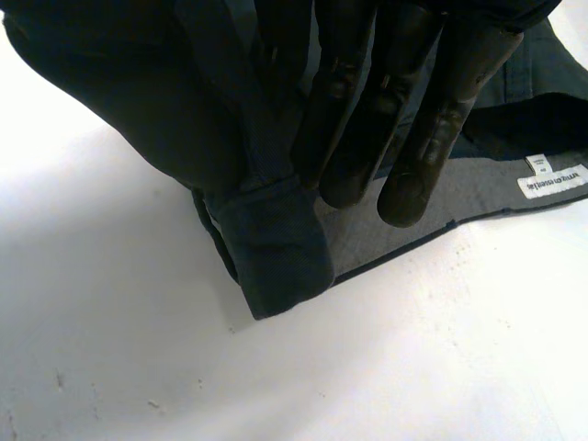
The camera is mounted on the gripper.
> Note to self: check how much farther the surface at (494, 425) is from the camera than the surface at (156, 391).
about 6.0 cm
> The surface at (299, 353) — depth?
about 15.9 cm
> Checking: how far is the surface at (171, 387) from my camera right now?
about 13.6 cm
> So how far away from us is the surface at (487, 130) in this picture?
about 27.8 cm
> What's the depth of the surface at (50, 424) in this frame?
about 12.1 cm
